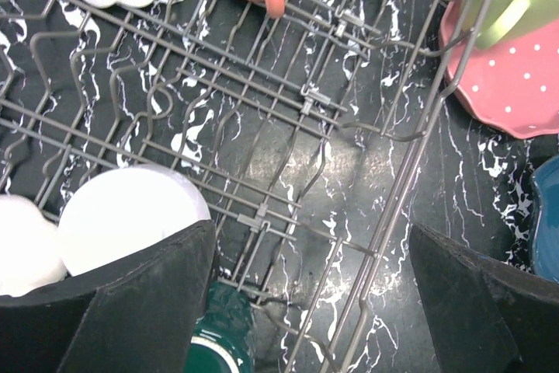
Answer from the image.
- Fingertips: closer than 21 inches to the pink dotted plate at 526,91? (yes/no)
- yes
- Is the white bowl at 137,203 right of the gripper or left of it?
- left
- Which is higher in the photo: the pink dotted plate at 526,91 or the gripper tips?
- the pink dotted plate at 526,91
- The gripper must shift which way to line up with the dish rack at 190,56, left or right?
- left
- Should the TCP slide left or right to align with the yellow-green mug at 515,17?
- right
